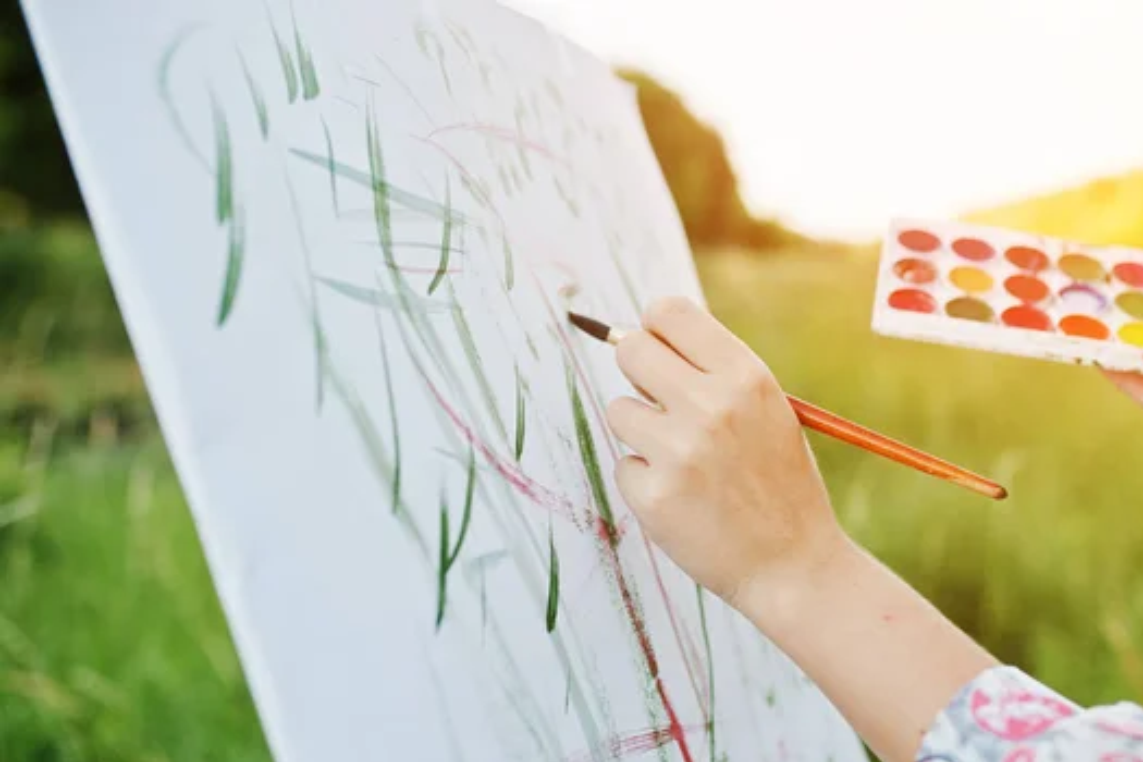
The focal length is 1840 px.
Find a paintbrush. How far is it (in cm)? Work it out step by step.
Pixel: (843, 427)
Edges: (569, 314), (1004, 497)
Size in pixels = √((1004 - 569)² + (497 - 314)²) = 472 px
Physical size ≈ 18.8 cm
Distance from the camera = focal length × physical size / size in pixels = 1840 × 18.8 / 472 = 73.3 cm
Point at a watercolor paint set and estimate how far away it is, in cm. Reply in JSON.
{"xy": [1059, 299], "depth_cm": 85.8}
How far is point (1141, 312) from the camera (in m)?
0.862
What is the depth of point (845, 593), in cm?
67.8
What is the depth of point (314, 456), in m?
0.601
